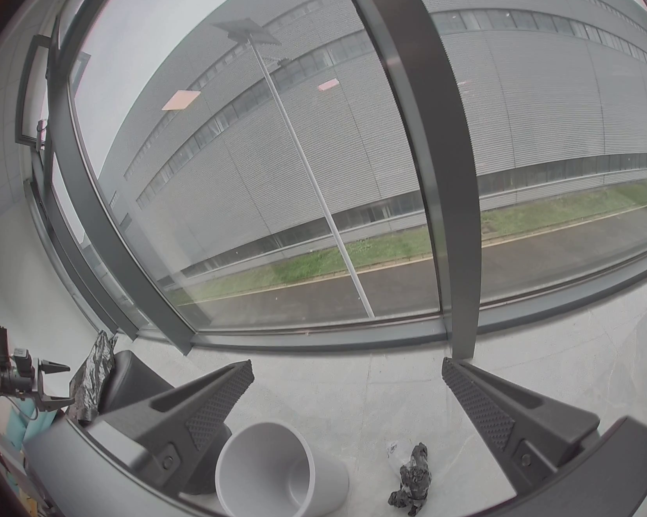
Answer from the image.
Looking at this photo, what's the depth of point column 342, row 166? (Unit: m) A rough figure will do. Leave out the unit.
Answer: 0.45
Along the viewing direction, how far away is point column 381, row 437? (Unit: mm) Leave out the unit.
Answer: 406
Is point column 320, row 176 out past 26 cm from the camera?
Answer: yes
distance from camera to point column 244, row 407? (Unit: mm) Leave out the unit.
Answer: 650
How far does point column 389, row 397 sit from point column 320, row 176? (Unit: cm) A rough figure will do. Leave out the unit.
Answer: 63
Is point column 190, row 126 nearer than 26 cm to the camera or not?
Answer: no
